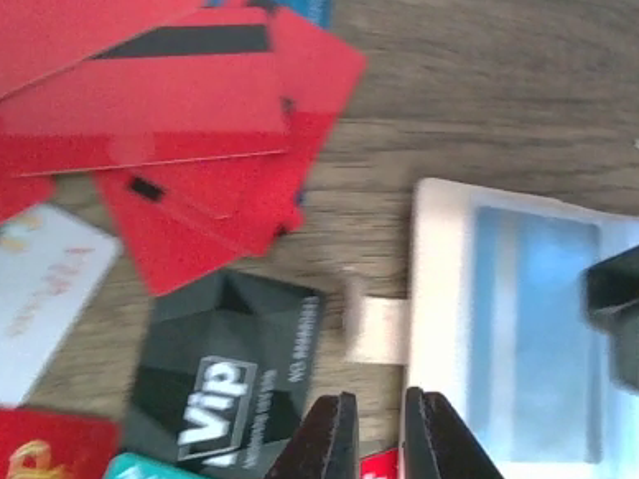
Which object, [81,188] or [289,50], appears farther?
[289,50]

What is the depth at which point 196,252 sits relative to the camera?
20.9 cm

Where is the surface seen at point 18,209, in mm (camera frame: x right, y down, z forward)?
(-88, -9, 197)

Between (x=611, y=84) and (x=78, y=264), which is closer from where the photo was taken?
(x=78, y=264)

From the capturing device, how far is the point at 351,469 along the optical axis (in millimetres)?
81

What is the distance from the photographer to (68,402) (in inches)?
7.64

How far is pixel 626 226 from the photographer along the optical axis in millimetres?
239

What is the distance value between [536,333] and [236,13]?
0.153 meters

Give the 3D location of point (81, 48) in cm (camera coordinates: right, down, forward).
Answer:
(-7.6, -6.1, 20.9)

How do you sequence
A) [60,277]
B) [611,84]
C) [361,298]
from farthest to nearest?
[611,84]
[361,298]
[60,277]

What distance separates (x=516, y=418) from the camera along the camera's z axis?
8.52 inches

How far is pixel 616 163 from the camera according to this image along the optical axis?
0.843ft

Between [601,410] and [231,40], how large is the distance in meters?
0.183

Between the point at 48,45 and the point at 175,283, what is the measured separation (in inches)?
3.36

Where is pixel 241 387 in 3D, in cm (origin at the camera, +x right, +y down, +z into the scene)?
(-2.4, 4.6, 20.6)

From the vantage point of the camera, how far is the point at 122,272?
203 mm

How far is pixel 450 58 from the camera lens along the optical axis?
24.6 cm

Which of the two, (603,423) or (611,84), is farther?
(611,84)

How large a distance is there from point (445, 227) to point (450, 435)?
150mm

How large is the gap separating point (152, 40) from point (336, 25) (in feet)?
0.219

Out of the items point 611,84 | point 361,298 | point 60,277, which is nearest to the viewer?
point 60,277

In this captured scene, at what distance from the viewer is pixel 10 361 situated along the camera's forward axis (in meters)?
0.191

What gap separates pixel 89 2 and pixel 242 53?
51 millimetres
